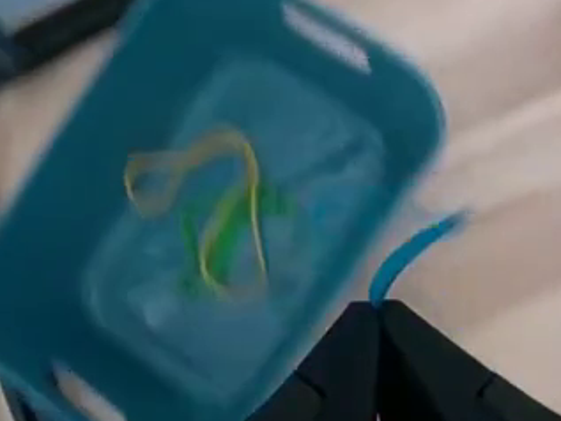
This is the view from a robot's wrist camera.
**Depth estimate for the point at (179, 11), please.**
Approx. 26.8 centimetres.

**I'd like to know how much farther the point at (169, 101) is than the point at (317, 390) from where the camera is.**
Approx. 23.8 centimetres.

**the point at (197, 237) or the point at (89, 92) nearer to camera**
The point at (89, 92).

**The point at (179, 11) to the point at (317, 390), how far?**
Approx. 23.5 centimetres.

